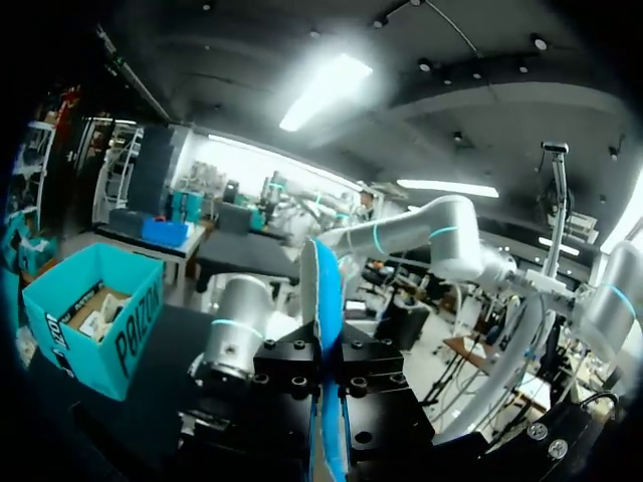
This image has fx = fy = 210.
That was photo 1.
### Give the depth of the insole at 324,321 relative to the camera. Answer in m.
0.10 m

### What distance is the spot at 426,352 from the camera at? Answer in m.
2.22 m

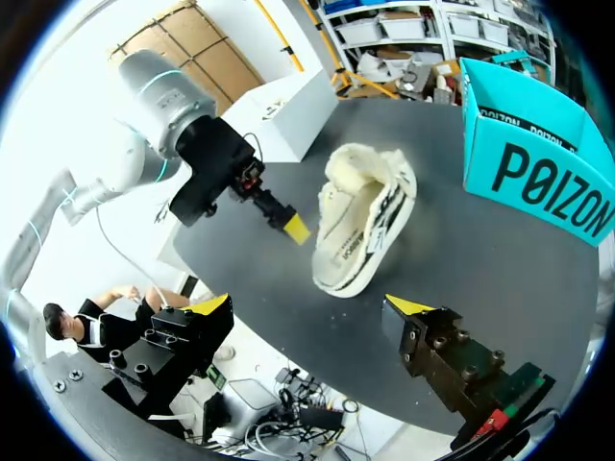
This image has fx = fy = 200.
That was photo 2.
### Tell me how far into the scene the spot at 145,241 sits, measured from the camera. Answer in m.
1.15 m

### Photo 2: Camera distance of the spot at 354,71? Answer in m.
1.95 m

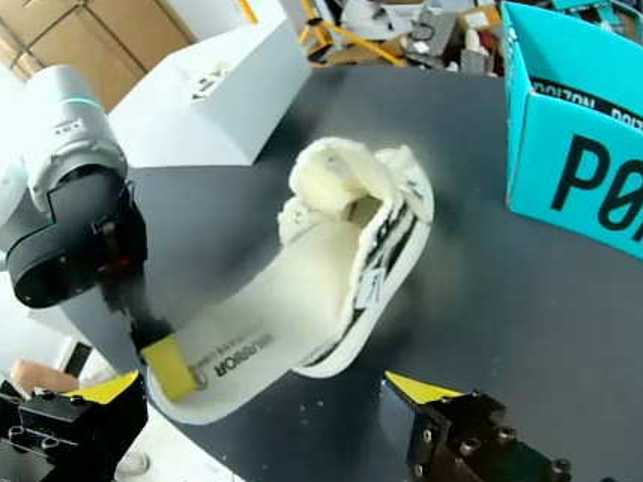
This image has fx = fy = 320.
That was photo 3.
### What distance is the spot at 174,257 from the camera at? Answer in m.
0.43 m

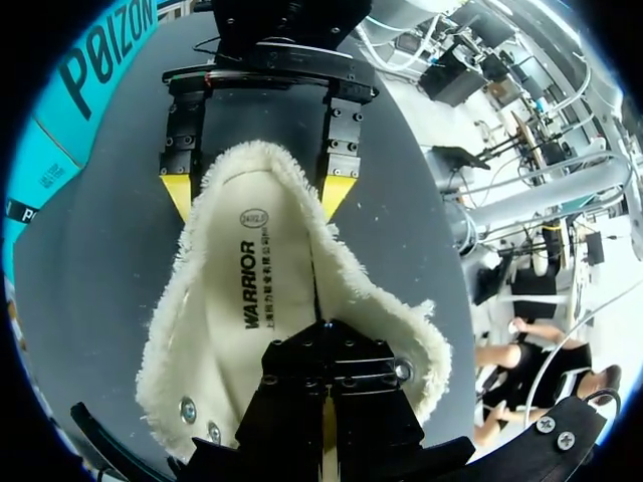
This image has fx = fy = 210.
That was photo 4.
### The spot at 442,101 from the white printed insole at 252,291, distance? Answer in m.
2.29 m

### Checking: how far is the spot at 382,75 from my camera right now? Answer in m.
1.29 m

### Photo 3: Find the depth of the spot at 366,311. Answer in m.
0.27 m

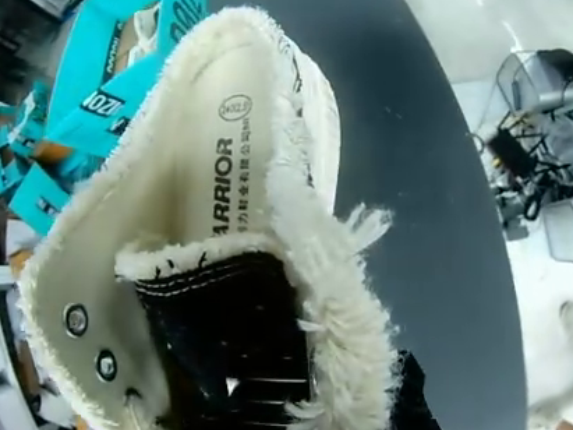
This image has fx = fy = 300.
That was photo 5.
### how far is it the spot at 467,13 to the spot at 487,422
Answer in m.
1.66 m

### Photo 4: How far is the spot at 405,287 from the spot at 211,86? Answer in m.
0.21 m

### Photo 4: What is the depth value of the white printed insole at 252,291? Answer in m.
0.11 m

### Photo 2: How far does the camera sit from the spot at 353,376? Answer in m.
0.22 m

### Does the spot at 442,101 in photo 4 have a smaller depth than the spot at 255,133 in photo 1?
yes

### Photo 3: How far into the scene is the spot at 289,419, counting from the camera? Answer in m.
0.27 m

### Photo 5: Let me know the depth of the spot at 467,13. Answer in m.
1.03 m

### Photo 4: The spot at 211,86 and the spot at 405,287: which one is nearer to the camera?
the spot at 211,86

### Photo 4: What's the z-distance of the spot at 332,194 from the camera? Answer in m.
0.13 m

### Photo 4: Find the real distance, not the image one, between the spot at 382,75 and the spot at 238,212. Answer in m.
1.89 m

